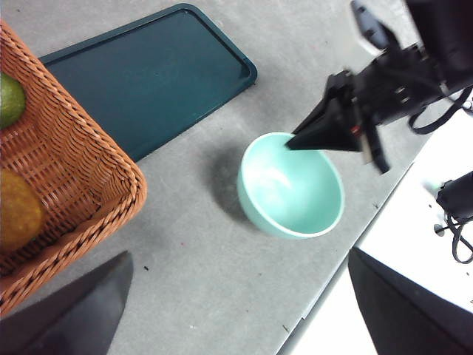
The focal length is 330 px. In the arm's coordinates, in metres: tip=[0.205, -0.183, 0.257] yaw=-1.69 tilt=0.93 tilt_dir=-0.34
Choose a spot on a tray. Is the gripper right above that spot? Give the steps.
Tray: at (148, 77)
Where the gripper would land: (172, 332)
Offset right in the image ≈ -0.062 m
Offset up in the image ≈ 0.294 m
Image right, in the arm's axes = (cos(yaw), sin(yaw)) = (cos(-1.69), sin(-1.69)) = (-0.119, -0.993)
Image up, in the arm's axes = (-sin(yaw), cos(yaw)) = (0.993, -0.119)
Move = offset right × image right + offset up × image up = -0.062 × (-0.119, -0.993) + 0.294 × (0.993, -0.119) = (0.299, 0.027) m
Goal = tip + move = (0.205, -0.183) + (0.299, 0.027) = (0.504, -0.156) m
Distance to move = √(0.299² + 0.027²) = 0.300 m
Lined up (within 0.02 m)? 0.300 ≥ 0.02, so no
